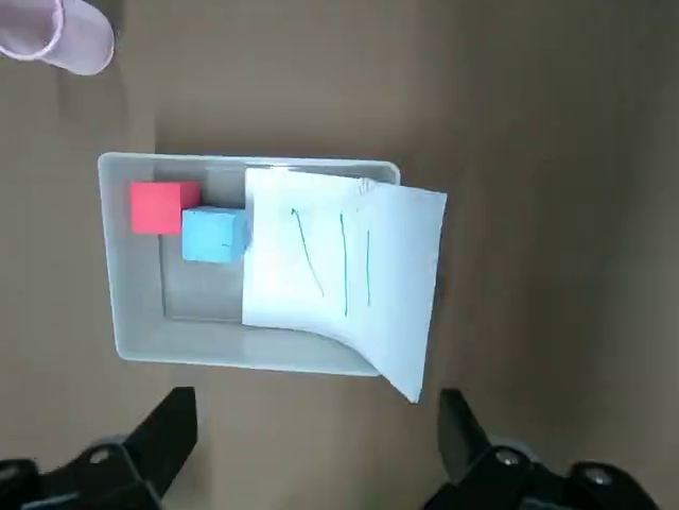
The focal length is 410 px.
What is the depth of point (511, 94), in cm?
48.9
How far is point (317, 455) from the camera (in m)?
0.620
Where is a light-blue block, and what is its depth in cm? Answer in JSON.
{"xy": [214, 235], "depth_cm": 48.9}
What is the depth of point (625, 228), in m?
0.518
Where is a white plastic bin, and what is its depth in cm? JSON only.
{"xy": [239, 356], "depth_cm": 49.7}
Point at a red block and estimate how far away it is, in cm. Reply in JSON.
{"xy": [164, 207], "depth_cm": 48.1}
